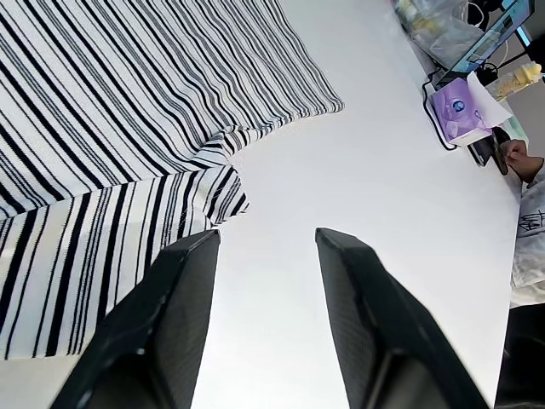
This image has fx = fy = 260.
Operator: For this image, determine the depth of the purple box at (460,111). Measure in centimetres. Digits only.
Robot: 52.3
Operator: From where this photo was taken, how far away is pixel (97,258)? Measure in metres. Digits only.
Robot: 0.137
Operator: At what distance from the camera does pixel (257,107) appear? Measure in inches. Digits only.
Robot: 9.9
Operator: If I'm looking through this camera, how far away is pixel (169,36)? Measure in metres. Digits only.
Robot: 0.220
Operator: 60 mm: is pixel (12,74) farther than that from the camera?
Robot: Yes.
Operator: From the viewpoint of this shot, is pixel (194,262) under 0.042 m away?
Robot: No.
